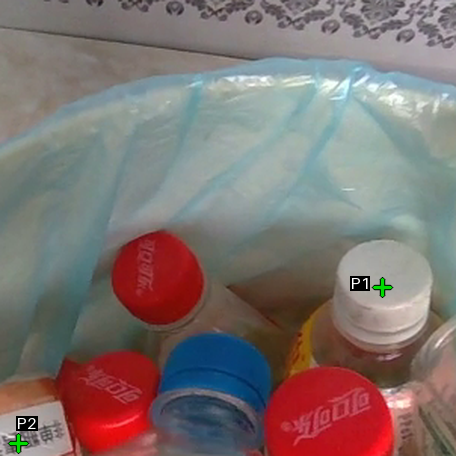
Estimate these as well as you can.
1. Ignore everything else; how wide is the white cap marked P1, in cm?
2.9 centimetres
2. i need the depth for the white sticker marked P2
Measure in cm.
14.0 centimetres
